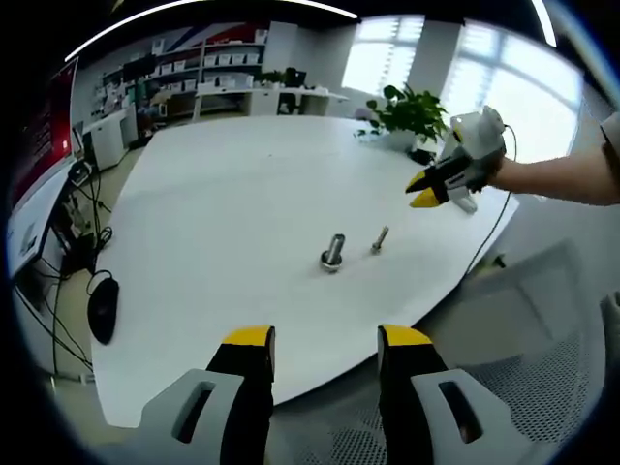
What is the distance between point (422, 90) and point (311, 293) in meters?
3.077

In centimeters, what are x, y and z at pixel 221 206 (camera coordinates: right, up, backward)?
(-21.1, 6.1, -38.9)

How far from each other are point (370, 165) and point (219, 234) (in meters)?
0.558

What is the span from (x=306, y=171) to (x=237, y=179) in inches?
7.48

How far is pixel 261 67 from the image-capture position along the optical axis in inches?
145.32

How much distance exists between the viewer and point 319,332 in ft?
0.829

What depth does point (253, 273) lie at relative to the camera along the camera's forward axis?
0.298 metres

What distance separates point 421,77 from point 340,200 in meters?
2.920

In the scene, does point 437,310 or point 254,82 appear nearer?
point 437,310

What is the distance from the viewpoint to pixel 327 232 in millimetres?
394

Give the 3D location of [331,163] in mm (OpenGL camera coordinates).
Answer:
(28, 232, -627)

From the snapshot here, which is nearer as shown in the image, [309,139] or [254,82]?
[309,139]

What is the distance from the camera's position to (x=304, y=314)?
0.269 metres

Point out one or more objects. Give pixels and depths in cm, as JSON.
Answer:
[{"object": "potted plant", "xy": [412, 114], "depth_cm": 77.0}, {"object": "white table", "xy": [232, 194], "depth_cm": 42.7}, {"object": "short silver threaded stud", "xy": [333, 252], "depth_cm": 30.5}]

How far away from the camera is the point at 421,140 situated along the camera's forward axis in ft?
3.084

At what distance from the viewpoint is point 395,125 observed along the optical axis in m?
0.825

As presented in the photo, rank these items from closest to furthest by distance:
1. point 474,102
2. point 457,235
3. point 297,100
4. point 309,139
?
point 457,235
point 309,139
point 474,102
point 297,100

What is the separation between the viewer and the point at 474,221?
1.918ft
